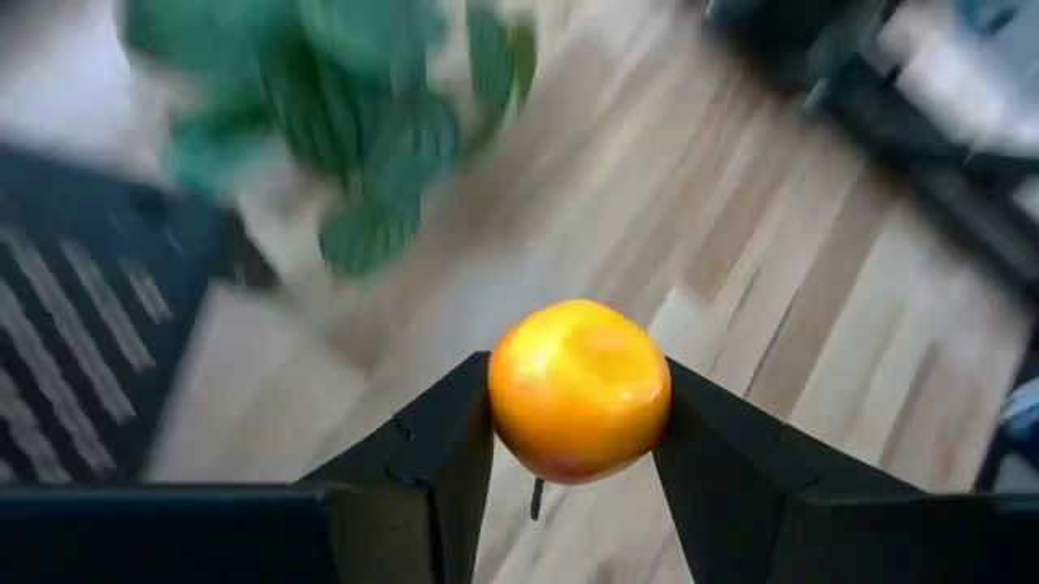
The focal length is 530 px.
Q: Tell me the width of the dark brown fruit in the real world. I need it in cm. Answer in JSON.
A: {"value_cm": null}
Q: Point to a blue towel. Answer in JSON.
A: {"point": null}
